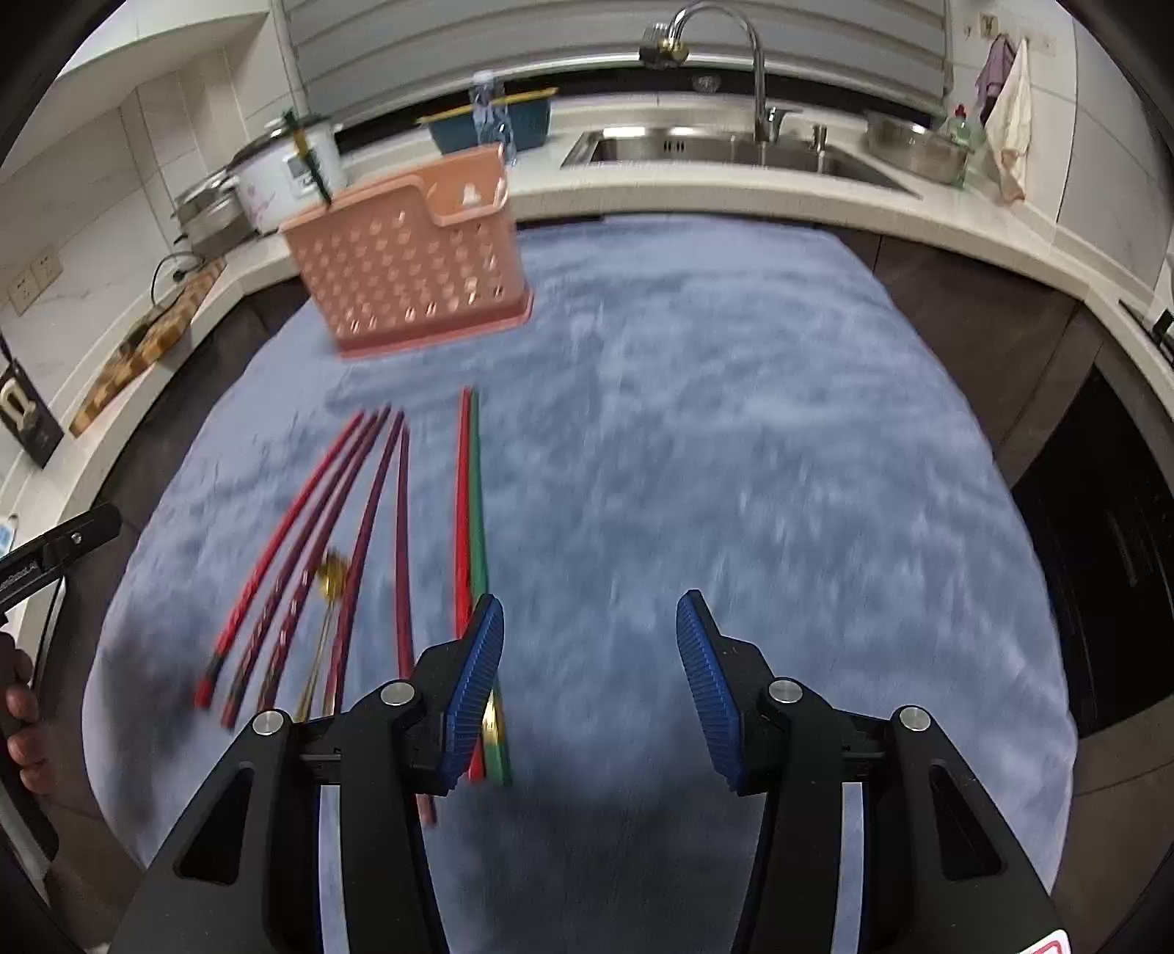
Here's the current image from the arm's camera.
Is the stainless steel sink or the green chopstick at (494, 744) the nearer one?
The green chopstick
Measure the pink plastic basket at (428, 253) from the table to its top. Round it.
About 0.13 meters
